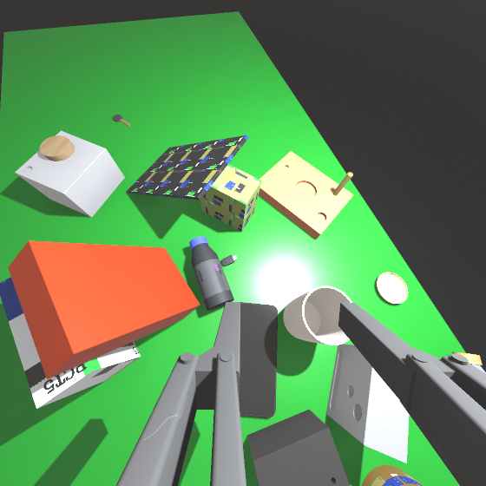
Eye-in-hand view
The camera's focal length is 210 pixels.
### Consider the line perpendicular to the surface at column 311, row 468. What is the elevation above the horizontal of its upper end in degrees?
About 90°.

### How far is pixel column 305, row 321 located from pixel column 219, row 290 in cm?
About 13 centimetres.

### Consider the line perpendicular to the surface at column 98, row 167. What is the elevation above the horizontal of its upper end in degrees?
About 0°.

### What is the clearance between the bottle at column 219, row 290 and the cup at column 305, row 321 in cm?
About 8 centimetres.

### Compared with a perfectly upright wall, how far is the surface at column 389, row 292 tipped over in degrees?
About 90°.

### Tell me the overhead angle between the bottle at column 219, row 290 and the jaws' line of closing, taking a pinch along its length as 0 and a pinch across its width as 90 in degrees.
About 68°.

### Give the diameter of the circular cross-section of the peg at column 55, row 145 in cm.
About 5 centimetres.

